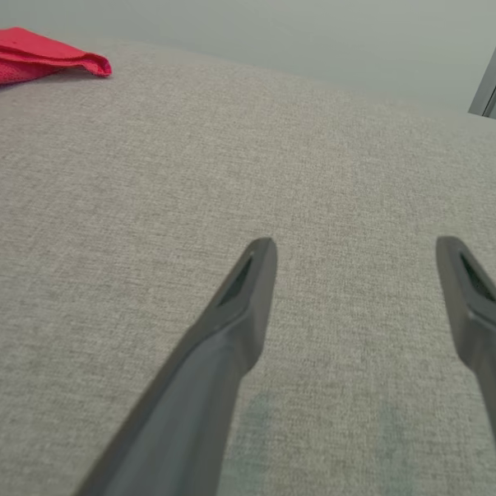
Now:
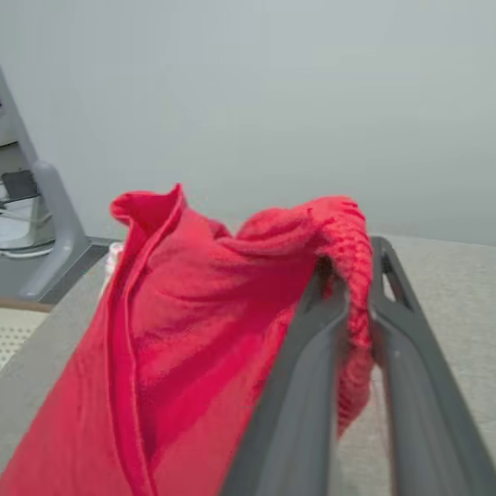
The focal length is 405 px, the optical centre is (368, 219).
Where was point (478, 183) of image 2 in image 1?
[348, 73]
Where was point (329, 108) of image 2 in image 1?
out of view
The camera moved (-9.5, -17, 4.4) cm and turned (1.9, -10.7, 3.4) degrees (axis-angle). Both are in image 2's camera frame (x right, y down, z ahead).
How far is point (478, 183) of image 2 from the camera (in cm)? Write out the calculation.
Match in image 1: (348, 73)
Lens distortion: small
Without the rotation = (348, 73) rotated by (-1.9, 10.7, -3.4) degrees = (416, 86)
Disparity in y = 86 - 183 = -97 px
Pixels from centre = 86 - 219 = -133 px
Depth = (focal length * move down - pixels from centre * move ahead) / disparity = (405 * (-17) - (-133) * 4.4) / (-97) = (-6885 - (-585.2)) / (-97) = -6299.8 / (-97) = 64.9 cm
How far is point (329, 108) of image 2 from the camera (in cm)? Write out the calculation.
Match in image 1: out of view, so can't triangulate
Depth by eye ≈ 59.4 cm
